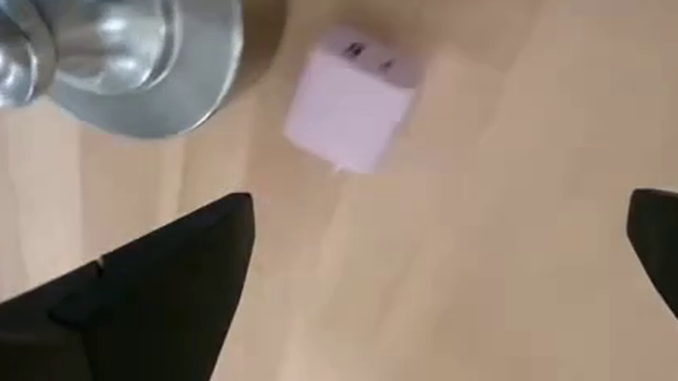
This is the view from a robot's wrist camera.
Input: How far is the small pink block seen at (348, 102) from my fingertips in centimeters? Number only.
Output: 10
